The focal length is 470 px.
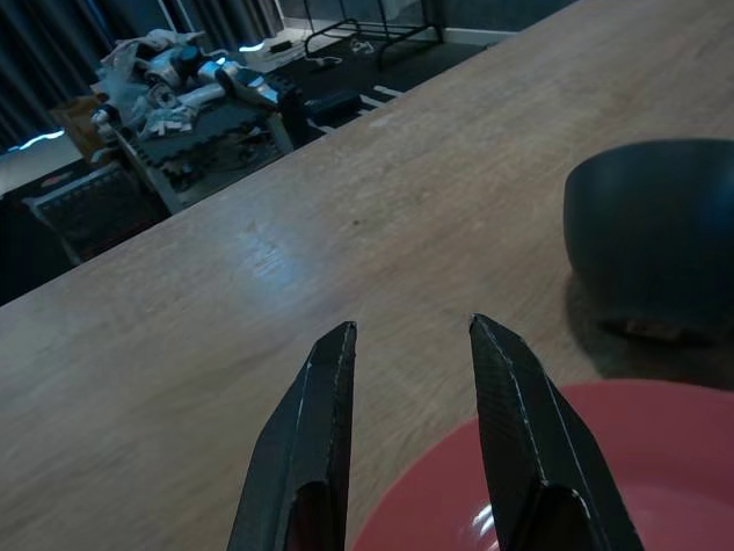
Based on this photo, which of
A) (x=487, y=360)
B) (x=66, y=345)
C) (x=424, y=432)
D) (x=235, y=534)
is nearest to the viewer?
(x=235, y=534)

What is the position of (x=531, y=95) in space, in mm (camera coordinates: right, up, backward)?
(149, 163, -425)

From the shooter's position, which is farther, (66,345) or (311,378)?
(66,345)

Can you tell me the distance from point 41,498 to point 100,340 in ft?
0.366

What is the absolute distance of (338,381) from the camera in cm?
8.1

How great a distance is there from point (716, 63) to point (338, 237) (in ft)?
1.098

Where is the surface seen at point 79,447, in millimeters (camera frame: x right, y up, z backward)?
(-156, -93, -258)

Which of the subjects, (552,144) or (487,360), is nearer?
(487,360)

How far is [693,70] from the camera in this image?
1.237 feet

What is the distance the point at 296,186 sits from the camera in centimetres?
41.9

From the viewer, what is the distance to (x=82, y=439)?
0.860 ft

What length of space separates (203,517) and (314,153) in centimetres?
33.9

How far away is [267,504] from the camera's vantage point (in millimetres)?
66

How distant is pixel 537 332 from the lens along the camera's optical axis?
0.230 m

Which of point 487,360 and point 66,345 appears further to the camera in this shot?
point 66,345

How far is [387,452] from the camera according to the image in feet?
0.665

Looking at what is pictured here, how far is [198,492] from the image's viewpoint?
0.217 metres

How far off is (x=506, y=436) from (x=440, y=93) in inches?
18.32

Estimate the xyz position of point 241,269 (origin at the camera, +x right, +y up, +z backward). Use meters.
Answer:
(-0.090, 0.004, -0.343)

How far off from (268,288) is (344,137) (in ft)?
0.704

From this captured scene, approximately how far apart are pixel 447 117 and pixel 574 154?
0.466 ft

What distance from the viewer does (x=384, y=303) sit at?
0.902ft

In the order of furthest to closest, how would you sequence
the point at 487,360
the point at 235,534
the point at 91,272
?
the point at 91,272 > the point at 487,360 > the point at 235,534
